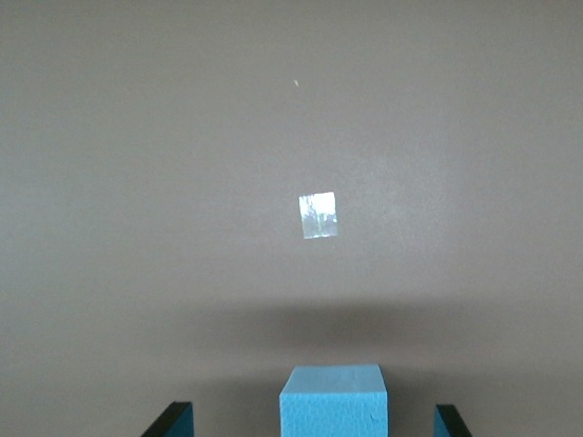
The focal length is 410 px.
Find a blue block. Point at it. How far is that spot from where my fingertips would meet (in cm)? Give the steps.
Where the fingertips would meet: pixel (315, 411), depth ≈ 16.4 cm
Blue block: pixel (333, 405), depth ≈ 21.5 cm
Forward = object depth − fingertip depth = 21.5 − 16.4 = 5.1 cm
Right of the fingertips ≈ 0.7 cm
Down from the fingertips ≈ 1.6 cm
Straight-line distance = √(forward² + right² + down²) = √(5.1² + 0.7² + 1.6²) = 5.4 cm
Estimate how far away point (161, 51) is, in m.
0.28
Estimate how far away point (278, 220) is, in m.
0.28
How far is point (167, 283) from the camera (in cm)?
28.3
